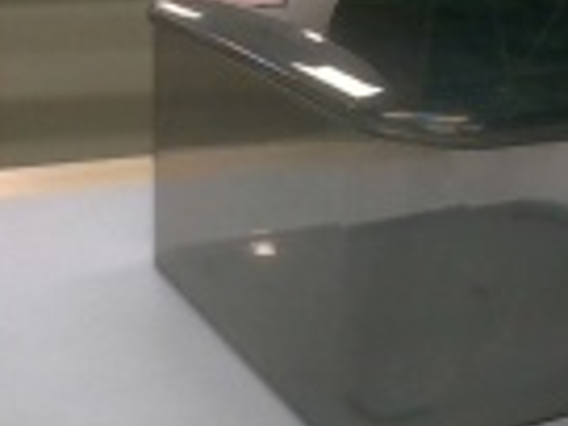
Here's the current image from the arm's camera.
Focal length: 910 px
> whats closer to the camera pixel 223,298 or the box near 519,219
The box near 519,219.
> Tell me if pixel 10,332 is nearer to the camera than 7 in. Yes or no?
No.
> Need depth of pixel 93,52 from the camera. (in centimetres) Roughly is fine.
158 cm.
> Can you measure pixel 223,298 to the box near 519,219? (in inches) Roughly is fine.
4 in.
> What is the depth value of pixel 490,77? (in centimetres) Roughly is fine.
25 cm.
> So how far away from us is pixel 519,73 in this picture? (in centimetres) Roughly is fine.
26 cm.
